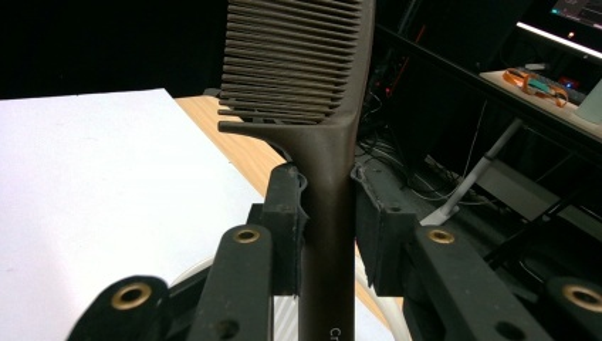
d(the surface at (51,283), the surface at (558,68)): 161.2 centimetres
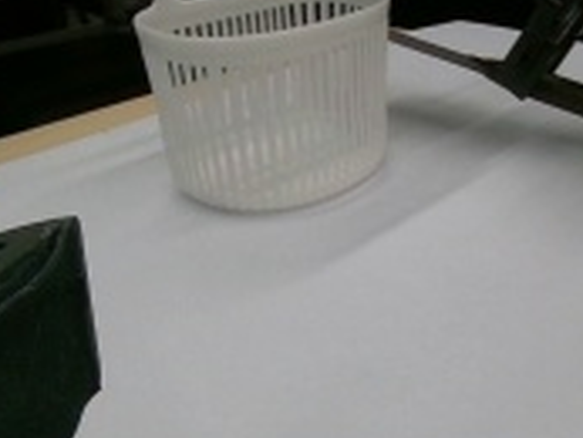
d(the surface at (513,261), the surface at (328,335)): 10.0 centimetres
